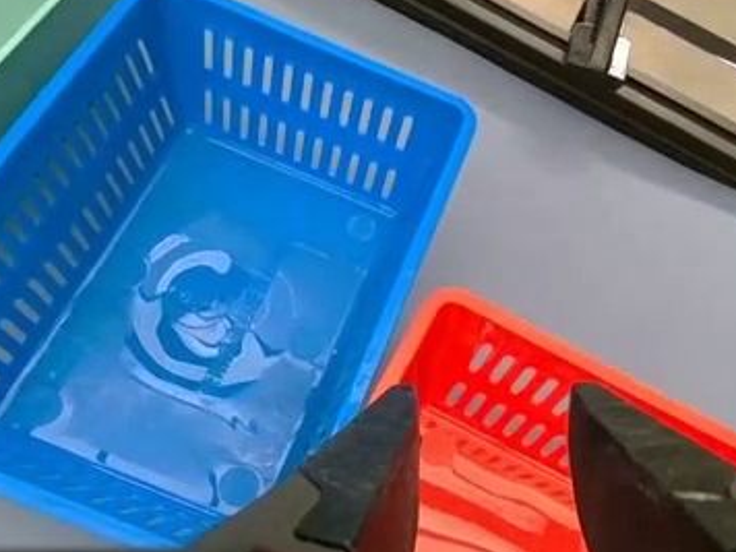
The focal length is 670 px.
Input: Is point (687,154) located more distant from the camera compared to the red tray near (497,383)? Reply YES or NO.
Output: YES
